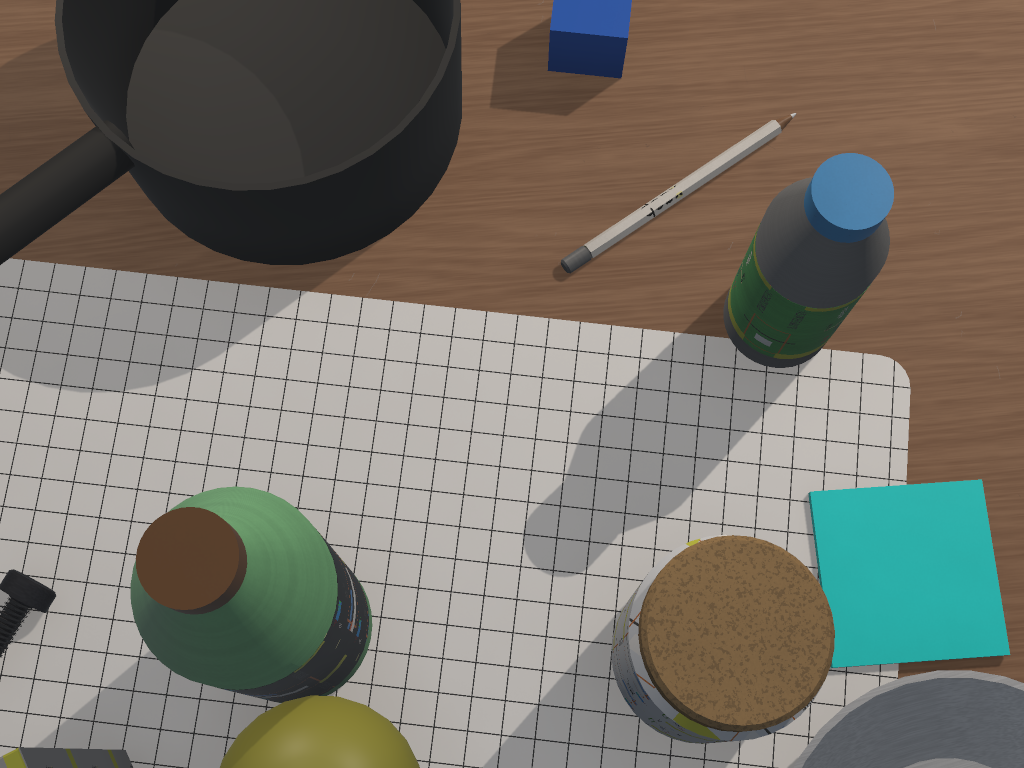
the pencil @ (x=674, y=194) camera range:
0.656 m
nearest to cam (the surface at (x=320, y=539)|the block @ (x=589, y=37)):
The surface at (x=320, y=539)
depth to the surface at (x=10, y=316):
0.646 m
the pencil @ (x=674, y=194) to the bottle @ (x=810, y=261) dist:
0.139 m
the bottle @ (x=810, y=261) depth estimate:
0.529 m
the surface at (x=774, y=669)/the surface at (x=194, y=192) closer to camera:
The surface at (x=774, y=669)
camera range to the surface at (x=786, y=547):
0.618 m
